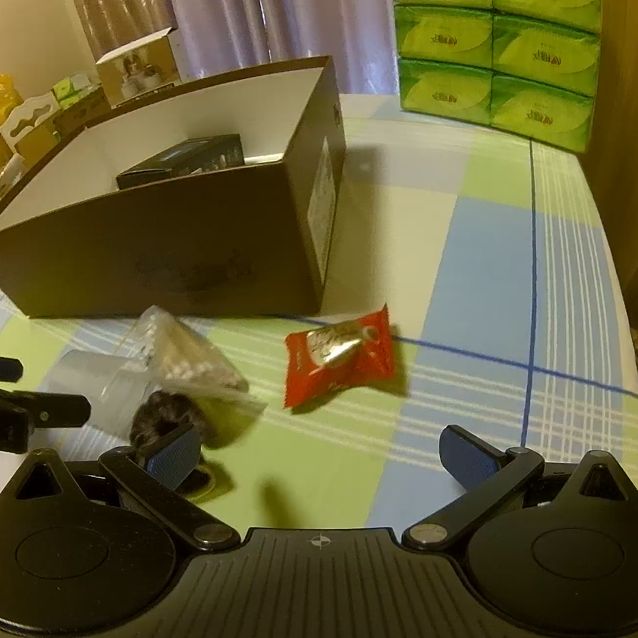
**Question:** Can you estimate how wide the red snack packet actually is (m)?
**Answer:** 0.037

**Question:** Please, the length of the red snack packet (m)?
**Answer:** 0.066

